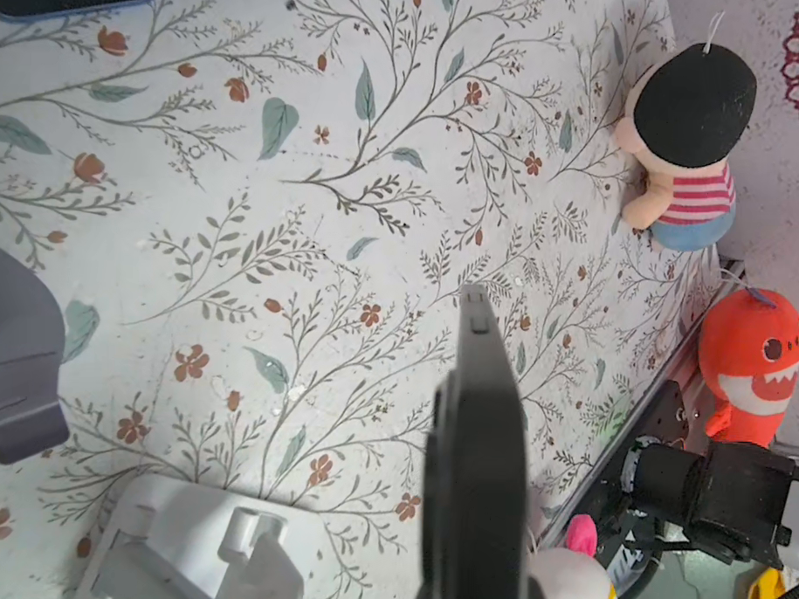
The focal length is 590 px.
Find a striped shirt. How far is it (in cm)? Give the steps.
Location: (705, 196)
Edge pixels: (671, 204), (734, 189)
Span in pixels = √((734 - 671)² + (204 - 189)²) = 65 px
Physical span ≈ 5.9 cm
Distance from the camera = focal length × physical span / span in pixels = 590 × 5.9 / 65 = 53.6 cm
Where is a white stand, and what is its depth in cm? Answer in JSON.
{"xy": [204, 559], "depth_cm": 28.4}
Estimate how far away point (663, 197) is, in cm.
53.4
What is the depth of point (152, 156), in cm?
27.3
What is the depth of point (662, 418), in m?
0.596
